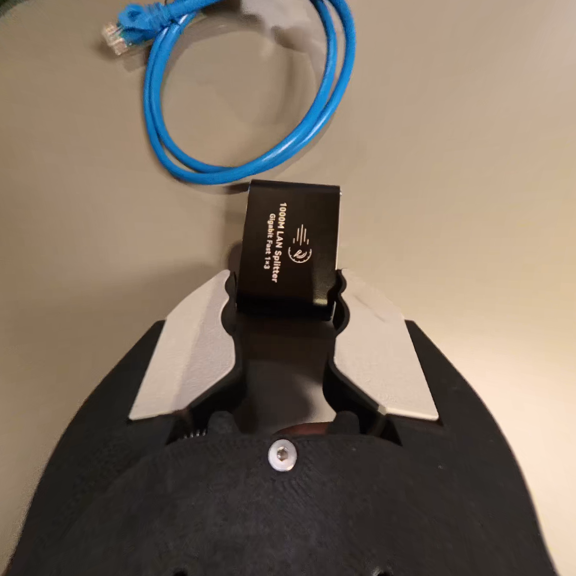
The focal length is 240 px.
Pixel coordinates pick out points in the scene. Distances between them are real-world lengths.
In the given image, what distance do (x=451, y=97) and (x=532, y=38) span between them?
0.231 feet

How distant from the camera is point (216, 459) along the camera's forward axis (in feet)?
0.161

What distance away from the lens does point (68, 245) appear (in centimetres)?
15.4

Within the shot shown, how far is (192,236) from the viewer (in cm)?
15.3

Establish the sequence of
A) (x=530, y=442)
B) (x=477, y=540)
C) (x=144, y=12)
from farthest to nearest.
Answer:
(x=144, y=12), (x=530, y=442), (x=477, y=540)

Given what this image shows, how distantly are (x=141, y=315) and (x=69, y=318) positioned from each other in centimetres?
4.4

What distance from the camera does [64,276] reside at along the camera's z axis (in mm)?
151

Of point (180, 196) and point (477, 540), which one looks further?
point (180, 196)

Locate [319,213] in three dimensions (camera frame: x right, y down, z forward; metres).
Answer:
(0.017, -0.040, 0.129)

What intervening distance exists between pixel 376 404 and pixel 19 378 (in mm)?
201

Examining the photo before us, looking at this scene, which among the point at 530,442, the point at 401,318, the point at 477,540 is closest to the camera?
the point at 477,540

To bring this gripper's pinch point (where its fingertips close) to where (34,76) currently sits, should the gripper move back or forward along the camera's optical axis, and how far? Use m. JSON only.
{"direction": "forward", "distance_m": 0.027}

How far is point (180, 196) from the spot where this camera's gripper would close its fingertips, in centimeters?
8.6

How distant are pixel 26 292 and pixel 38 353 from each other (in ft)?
0.128

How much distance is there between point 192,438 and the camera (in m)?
0.052

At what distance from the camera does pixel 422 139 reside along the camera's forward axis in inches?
6.13

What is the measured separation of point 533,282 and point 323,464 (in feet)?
0.555

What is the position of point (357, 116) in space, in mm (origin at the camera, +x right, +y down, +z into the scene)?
(46, -113, 159)

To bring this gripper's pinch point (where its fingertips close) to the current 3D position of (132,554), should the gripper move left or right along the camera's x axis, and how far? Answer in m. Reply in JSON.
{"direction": "left", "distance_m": 0.023}

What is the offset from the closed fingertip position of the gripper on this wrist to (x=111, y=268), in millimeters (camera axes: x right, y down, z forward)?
(-110, -4, 7)

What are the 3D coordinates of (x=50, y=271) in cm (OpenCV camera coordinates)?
(-15.0, -1.0, 15.2)

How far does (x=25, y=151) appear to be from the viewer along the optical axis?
164mm

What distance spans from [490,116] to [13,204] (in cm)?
31.6

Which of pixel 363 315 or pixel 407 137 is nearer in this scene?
pixel 363 315

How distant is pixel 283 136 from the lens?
15.9cm

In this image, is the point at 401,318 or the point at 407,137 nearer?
the point at 401,318

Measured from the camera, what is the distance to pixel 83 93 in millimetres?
168
